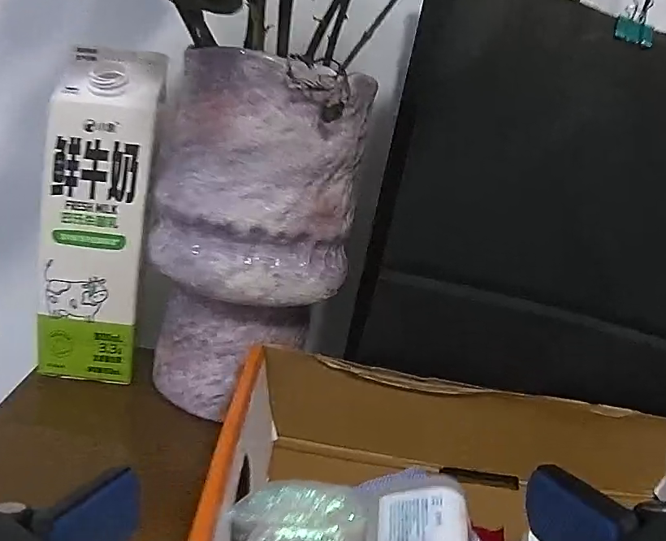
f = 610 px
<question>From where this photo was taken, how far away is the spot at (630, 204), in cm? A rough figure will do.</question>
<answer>36 centimetres</answer>
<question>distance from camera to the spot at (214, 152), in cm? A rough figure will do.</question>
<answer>34 centimetres</answer>
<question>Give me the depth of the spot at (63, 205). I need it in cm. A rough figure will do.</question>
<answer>37 centimetres</answer>
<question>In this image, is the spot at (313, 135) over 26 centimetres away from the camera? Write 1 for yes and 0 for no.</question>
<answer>1</answer>
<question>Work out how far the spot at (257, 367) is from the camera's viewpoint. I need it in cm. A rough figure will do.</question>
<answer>35 centimetres</answer>
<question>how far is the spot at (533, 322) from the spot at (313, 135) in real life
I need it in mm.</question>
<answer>182 millimetres</answer>
